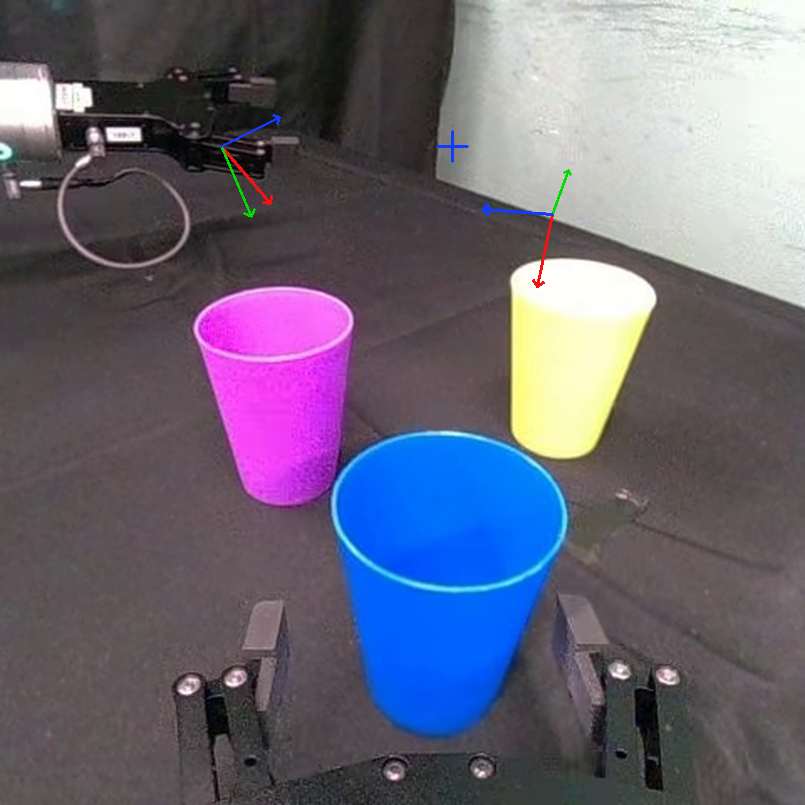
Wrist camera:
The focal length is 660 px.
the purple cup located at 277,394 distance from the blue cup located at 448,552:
8.7 cm
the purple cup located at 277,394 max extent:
9.6 cm
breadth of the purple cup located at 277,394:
5.5 cm
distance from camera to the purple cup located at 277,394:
25.2 cm
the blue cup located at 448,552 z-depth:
23.0 cm
